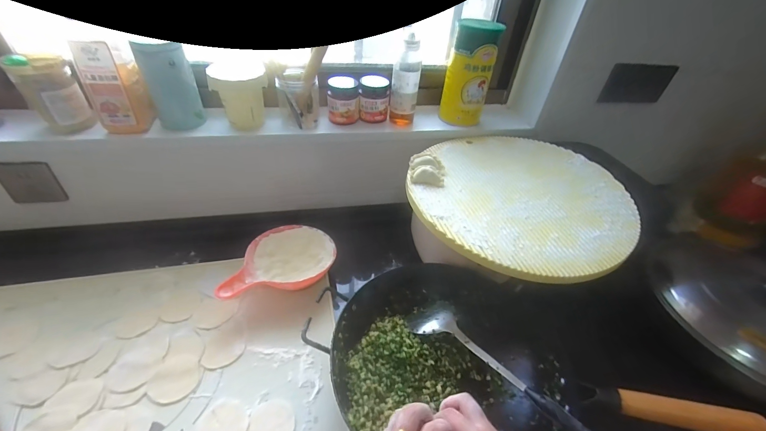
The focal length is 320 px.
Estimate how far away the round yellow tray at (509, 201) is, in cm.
59.0
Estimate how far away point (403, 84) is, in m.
0.672
